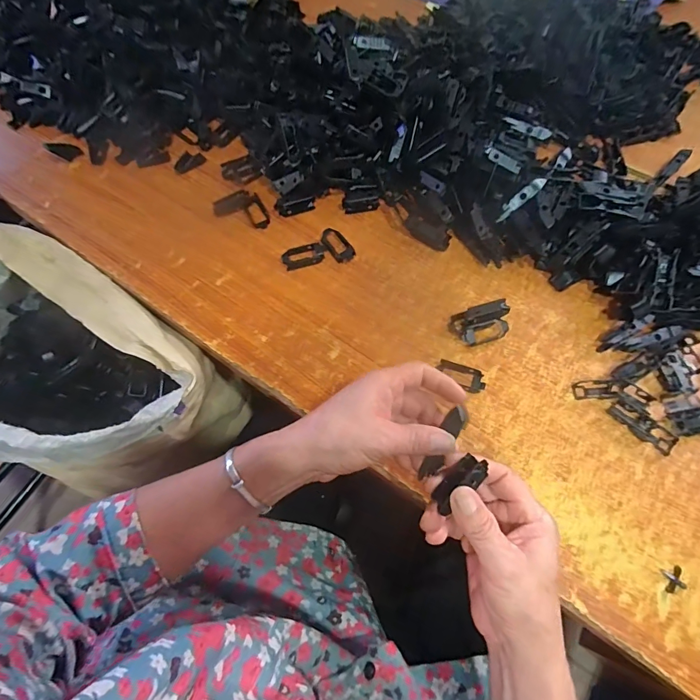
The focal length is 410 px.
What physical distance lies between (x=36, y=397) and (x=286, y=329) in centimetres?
34.9

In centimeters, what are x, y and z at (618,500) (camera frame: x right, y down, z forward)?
(24.2, 13.6, 36.8)

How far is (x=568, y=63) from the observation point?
1.781 feet

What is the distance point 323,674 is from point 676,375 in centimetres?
42.7

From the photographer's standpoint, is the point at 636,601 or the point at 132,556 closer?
the point at 132,556

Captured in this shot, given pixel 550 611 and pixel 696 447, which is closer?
pixel 550 611

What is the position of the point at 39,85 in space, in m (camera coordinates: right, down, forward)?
(-0.438, -0.373, 0.574)

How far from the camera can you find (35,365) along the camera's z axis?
1.743ft

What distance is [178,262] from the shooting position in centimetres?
47.5

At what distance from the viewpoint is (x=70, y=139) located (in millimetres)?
555

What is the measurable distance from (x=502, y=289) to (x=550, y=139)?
25.3 centimetres

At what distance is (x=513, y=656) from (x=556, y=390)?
0.237 metres

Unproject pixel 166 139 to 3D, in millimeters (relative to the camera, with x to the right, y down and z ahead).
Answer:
(-249, -286, 552)

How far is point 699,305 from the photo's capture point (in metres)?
0.434

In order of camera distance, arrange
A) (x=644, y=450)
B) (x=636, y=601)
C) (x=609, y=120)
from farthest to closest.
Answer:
1. (x=609, y=120)
2. (x=644, y=450)
3. (x=636, y=601)

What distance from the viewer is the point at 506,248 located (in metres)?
0.475

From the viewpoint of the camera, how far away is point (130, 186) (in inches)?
20.79

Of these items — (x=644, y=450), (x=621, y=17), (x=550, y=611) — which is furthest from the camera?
(x=621, y=17)

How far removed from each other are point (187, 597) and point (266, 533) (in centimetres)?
9.1

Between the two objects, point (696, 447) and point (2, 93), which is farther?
point (2, 93)

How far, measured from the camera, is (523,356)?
428mm

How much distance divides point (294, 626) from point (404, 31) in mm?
757

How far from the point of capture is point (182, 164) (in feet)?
1.756
